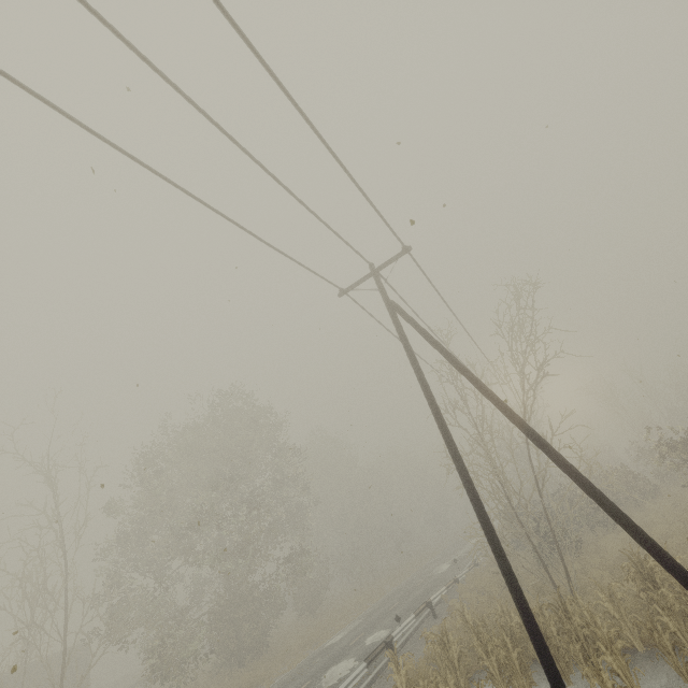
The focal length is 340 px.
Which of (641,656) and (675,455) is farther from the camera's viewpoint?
(675,455)

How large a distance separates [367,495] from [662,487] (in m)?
32.2

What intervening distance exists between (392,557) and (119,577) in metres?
30.0

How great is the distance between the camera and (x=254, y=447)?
1064 inches

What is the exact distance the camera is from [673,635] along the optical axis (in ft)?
29.4

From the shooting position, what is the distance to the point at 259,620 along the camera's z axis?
25844mm

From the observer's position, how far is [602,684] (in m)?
7.06

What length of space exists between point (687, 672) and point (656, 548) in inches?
136

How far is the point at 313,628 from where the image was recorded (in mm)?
26234

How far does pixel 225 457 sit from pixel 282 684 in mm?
13807

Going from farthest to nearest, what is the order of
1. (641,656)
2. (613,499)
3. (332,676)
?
(613,499), (332,676), (641,656)

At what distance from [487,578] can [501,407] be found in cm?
1618

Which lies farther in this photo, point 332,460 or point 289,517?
point 332,460

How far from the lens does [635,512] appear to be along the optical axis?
21.4m

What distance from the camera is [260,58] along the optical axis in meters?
5.18

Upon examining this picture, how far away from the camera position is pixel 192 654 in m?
19.8

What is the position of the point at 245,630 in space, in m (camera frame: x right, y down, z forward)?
(-6.83, 19.88, 23.88)

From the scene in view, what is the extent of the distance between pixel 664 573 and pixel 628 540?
10243mm

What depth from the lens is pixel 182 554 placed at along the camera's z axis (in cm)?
2288

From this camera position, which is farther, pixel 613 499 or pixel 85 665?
pixel 85 665

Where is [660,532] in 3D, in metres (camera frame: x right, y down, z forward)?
(14.23, 8.48, 15.46)

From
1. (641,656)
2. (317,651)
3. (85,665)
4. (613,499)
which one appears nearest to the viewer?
(641,656)
